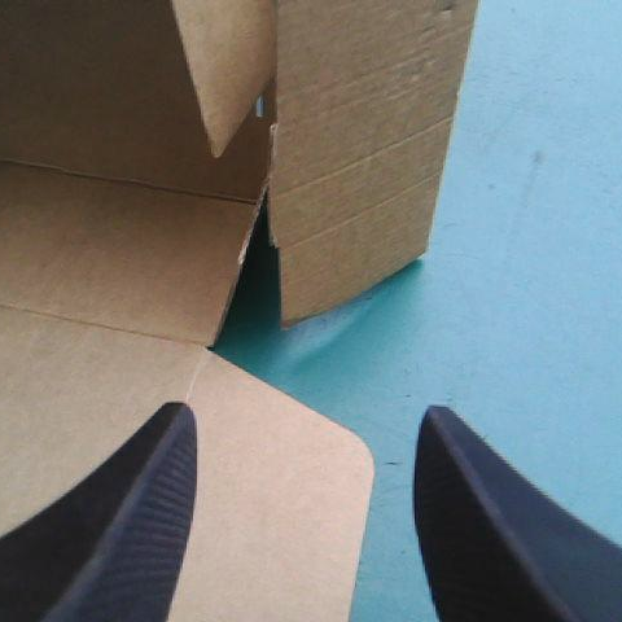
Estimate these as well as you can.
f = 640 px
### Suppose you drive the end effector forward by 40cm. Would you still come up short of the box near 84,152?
nope

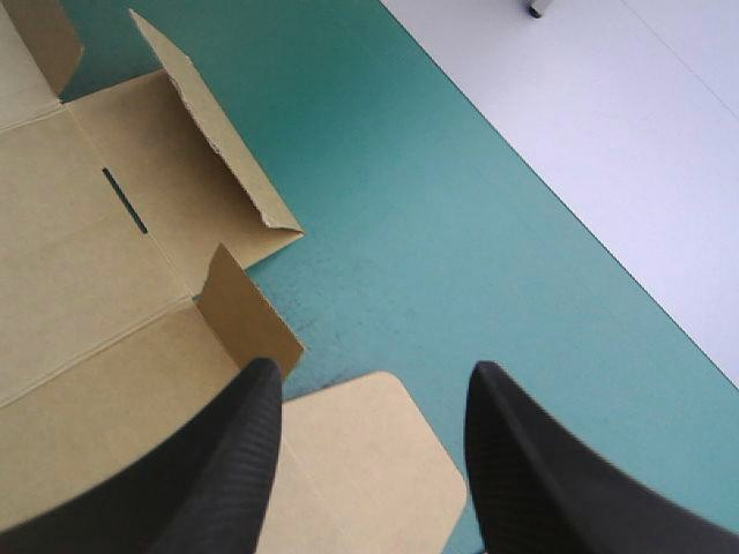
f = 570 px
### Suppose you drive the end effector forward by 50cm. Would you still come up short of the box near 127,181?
nope

